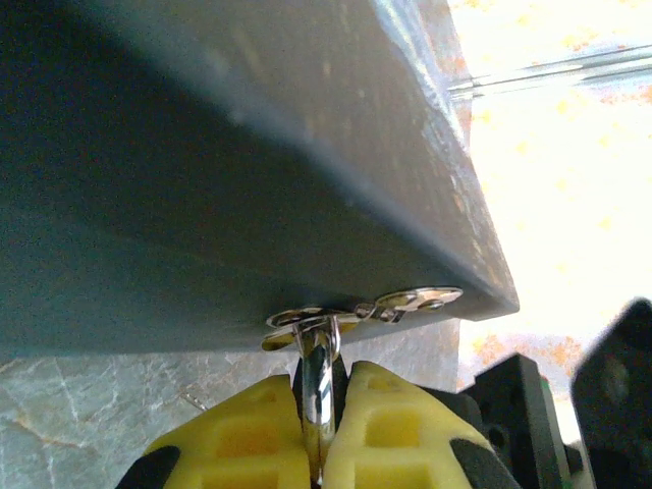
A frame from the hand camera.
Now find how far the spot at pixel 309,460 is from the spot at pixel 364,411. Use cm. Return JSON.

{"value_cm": 1.5}

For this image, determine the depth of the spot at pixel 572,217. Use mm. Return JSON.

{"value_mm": 666}

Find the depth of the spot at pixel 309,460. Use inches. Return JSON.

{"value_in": 2.4}

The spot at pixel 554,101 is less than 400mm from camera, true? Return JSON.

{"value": false}

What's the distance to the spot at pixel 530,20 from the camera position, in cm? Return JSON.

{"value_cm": 61.1}

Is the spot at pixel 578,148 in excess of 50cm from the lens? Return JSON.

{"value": true}

